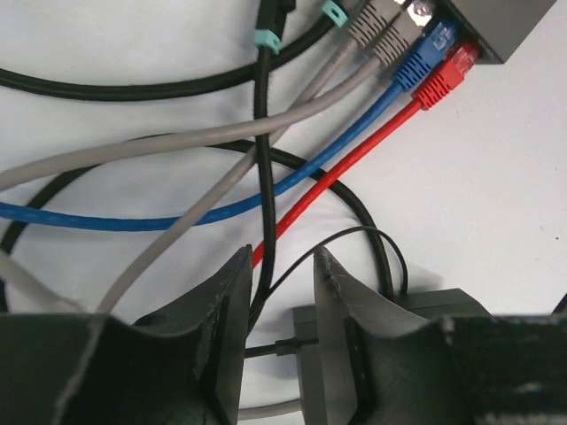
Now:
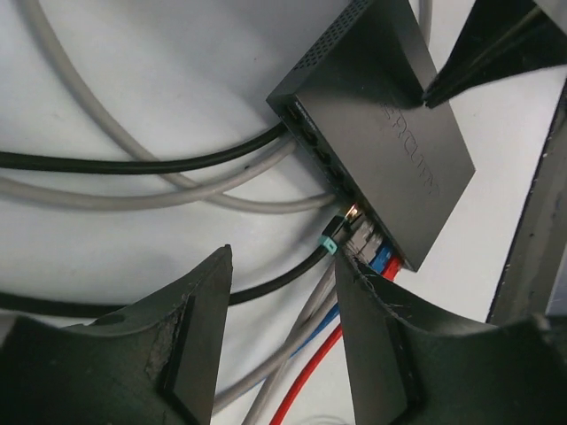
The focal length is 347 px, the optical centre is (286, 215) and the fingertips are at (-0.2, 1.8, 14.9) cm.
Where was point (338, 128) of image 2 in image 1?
out of view
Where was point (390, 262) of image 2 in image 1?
[455, 49]
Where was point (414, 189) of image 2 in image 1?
out of view
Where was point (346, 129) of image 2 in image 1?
out of view
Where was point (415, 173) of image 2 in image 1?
out of view
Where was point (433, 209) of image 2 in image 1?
out of view
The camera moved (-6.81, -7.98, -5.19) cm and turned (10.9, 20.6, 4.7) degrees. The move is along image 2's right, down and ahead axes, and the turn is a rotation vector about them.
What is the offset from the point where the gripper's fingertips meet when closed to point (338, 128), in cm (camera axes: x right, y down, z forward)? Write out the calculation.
In image 1: out of view, so can't triangulate
Depth by eye ≈ 18.3 cm
Right of the camera = (x - centre x) · depth / focal length = (338 - 286) · 18.3 / 347 = 2.7 cm
Down from the camera = (y - centre y) · depth / focal length = (128 - 215) · 18.3 / 347 = -4.6 cm
From the fingertips = (right, down, depth) - fingertips = (2.7, -4.6, 18.3) - (-0.2, 1.8, 14.9) = (2.9, -6.4, 3.4) cm
Would closing now pinch that exact spot? no
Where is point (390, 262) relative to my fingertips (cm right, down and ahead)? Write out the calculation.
In image 1: (455, 49)
Lens distortion: small
Corrected for the turn = (455, 49) rotated by (-10.9, -20.6, -4.7) degrees = (303, 129)
Disparity in y = 129 - 262 = -133 px
Pixels from centre = 129 - 215 = -86 px
Depth = (focal length · move down - pixels from centre · move ahead) / disparity = (347 · (-7.98) - (-86) · (-5.19)) / (-133) = (-2769.06 - 446.34) / (-133) = -3215.4 / (-133) = 24.2 cm
Right of the camera = (x - centre x) · depth / focal length = (390 - 286) · 24.2 / 347 = 7.3 cm
Down from the camera = (y - centre y) · depth / focal length = (262 - 215) · 24.2 / 347 = 3.3 cm
From the fingertips = (right, down, depth) - fingertips = (7.3, 3.3, 24.2) - (-0.2, 1.8, 14.9) = (7.5, 1.5, 9.3) cm
Would closing now pinch that exact spot? no
